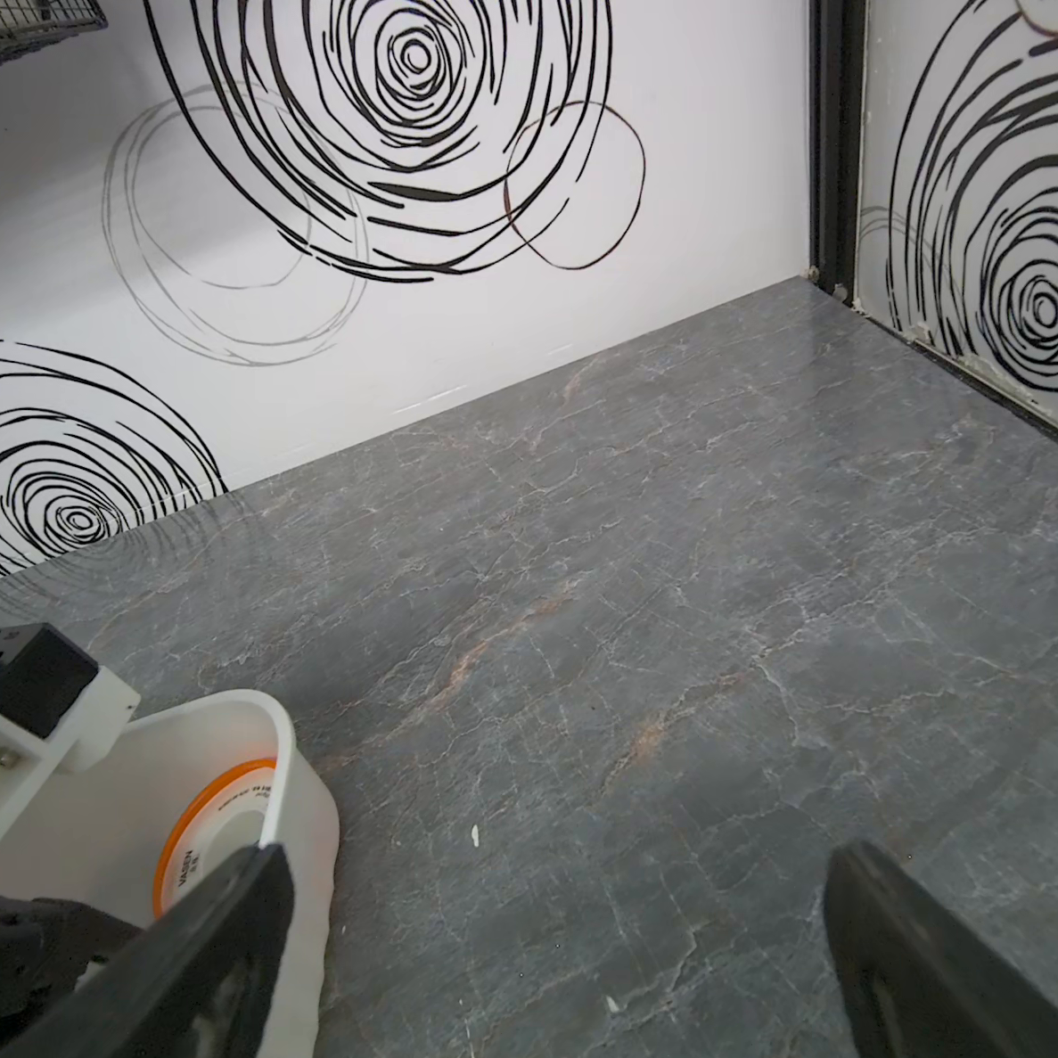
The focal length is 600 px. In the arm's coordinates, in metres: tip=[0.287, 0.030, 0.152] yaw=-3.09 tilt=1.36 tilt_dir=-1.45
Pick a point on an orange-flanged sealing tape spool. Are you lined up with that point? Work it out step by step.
Orange-flanged sealing tape spool: pixel (217, 834)
Going straight down, the gripper lands: below the picture
Error right in the picture ≈ -0.197 m
Error up in the picture ≈ 0.085 m
Picture right, in the arm's axes = (cos(yaw), sin(yaw)) = (cos(-3.09), sin(-3.09)) = (-0.999, -0.052)
Picture up, in the arm's axes = (-sin(yaw), cos(yaw)) = (0.052, -0.999)
Move = error right · picture right + error up · picture up = -0.197 · (-0.999, -0.052) + 0.085 · (0.052, -0.999) = (0.201, -0.075) m
Goal = tip + move = (0.287, 0.030) + (0.201, -0.075) = (0.488, -0.045) m
Length of the move = √(0.201² + (-0.075)²) = 0.215 m
Lined up (within 0.02 m)? 0.215 ≥ 0.02, so no
